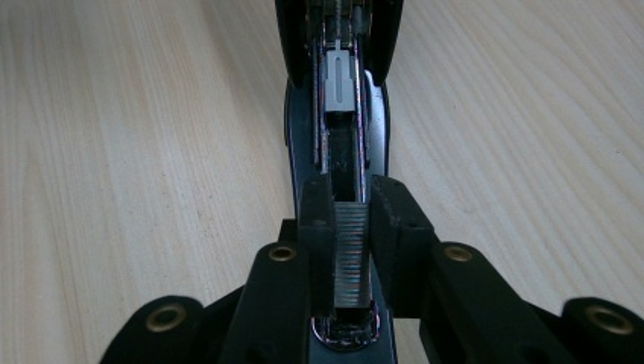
Q: Camera distance of the spot at (342,111)?
[A] 414 mm
[B] 225 mm
[C] 122 mm
[D] 763 mm
A: [C]
Q: what is distance of the spot at (87,72) to the camera
[A] 191 mm
[B] 342 mm
A: [A]
Q: Is the camera more than 100 mm away from the spot at (404,275)?
[A] Yes
[B] No
A: [B]
Q: Please determine how far apart the spot at (403,114) and the spot at (618,169) are.
[A] 61 mm
[B] 33 mm
[C] 113 mm
[D] 208 mm
A: [C]
Q: How far away from the viewer does the spot at (403,114) sit?
[A] 78 mm
[B] 118 mm
[C] 179 mm
[D] 273 mm
A: [C]
